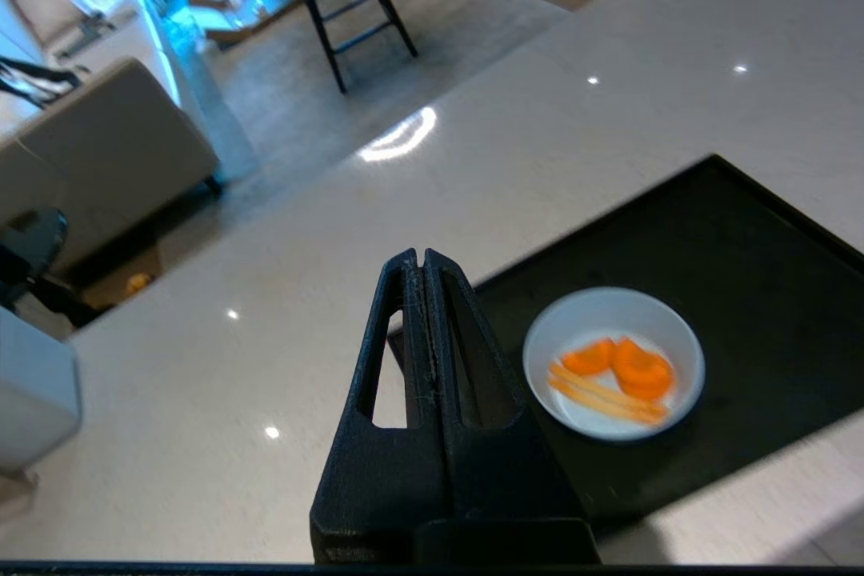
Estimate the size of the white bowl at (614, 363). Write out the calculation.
Actual size ≈ 12.2 cm
Opposite edges: (614, 288), (614, 440)
Apparent size = 440 - 288 = 152 px
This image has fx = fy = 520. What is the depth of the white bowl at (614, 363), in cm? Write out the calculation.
Depth = focal length × actual size / apparent size = 520 × 12.2 / 152 = 41.7 cm
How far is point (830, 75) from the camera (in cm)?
52.5
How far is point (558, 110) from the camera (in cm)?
63.6
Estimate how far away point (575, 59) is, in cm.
67.7
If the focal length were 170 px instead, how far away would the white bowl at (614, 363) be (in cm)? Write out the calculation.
Depth = focal length × actual size / apparent size = 170 × 12.2 / 152 = 13.6 cm
